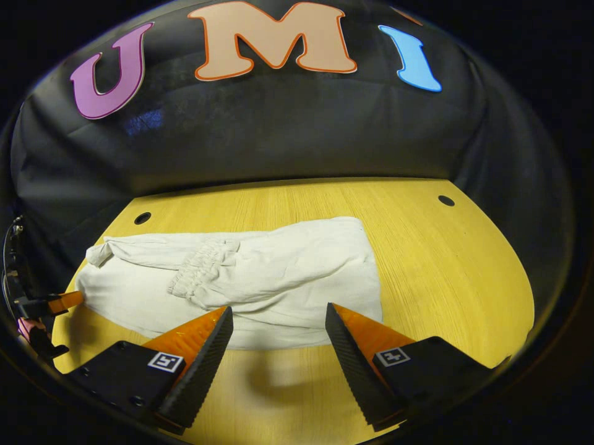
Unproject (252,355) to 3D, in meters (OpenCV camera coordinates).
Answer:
(-0.050, 0.186, 0.189)

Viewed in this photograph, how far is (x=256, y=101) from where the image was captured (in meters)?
0.358

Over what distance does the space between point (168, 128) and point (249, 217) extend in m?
0.336

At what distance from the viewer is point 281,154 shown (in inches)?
18.77

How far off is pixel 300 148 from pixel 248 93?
0.200 metres

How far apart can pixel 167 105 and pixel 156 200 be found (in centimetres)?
35.2

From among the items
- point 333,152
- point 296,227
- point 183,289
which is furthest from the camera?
point 333,152

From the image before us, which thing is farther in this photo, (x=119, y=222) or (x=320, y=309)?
(x=119, y=222)

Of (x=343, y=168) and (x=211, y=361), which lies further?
(x=343, y=168)

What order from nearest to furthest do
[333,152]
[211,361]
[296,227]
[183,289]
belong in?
[211,361]
[183,289]
[296,227]
[333,152]

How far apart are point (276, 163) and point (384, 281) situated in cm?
40.2

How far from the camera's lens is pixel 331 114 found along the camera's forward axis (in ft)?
1.306

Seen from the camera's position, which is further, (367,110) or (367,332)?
(367,110)

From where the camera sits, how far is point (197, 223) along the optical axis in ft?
1.395

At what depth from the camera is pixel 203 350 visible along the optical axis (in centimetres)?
7.7

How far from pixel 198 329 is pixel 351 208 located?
1.375 feet

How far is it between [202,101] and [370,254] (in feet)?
1.608

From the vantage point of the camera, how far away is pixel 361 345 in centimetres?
8.6

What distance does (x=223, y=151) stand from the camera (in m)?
0.447

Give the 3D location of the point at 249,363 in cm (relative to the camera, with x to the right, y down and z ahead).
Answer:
(-5.3, 19.7, 17.9)

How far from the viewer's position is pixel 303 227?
1.127 feet

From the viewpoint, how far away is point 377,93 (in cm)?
35.2

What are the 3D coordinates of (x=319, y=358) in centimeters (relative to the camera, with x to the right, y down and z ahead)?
(3.4, 18.7, 18.8)
